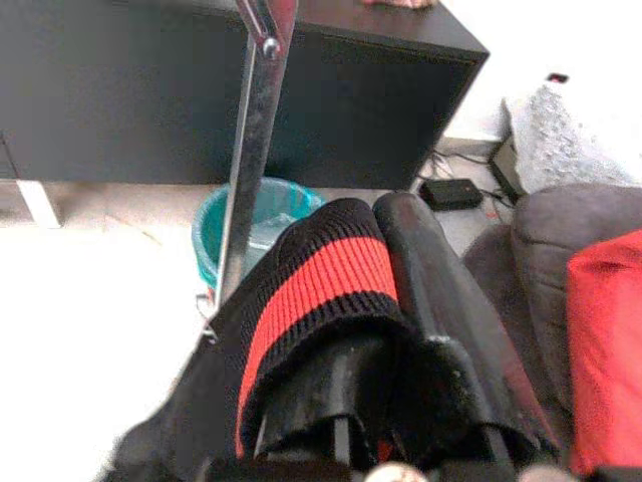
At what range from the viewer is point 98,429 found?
62.4 cm

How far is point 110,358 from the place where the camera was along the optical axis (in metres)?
0.690

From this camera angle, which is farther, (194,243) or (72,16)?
(194,243)

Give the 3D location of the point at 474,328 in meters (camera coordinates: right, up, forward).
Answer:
(0.029, -0.018, 0.077)

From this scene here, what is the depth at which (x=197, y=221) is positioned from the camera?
0.642m

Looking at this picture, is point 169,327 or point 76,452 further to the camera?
point 169,327

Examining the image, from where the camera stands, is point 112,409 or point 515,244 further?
point 112,409

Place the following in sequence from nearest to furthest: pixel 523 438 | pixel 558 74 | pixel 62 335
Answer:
pixel 523 438 < pixel 62 335 < pixel 558 74

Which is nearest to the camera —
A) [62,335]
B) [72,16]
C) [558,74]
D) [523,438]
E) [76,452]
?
[523,438]

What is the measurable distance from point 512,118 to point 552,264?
3.295 feet

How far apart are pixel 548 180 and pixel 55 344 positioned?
4.206 feet

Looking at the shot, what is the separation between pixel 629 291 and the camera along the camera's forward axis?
33.6 centimetres

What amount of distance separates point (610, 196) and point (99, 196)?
0.918 meters

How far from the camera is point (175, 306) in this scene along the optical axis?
2.538 ft

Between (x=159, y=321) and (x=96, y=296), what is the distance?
0.420 ft

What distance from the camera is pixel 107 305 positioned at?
74.3 centimetres

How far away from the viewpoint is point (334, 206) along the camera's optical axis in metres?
0.075

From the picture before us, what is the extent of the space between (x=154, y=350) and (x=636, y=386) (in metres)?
0.680

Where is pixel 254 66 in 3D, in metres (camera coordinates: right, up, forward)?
(-0.036, 0.092, 0.217)

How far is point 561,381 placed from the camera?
0.425m

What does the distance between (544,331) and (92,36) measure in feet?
2.111

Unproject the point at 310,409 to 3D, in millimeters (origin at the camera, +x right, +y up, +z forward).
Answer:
(-2, -29, 67)

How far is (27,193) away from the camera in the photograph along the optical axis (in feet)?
2.493
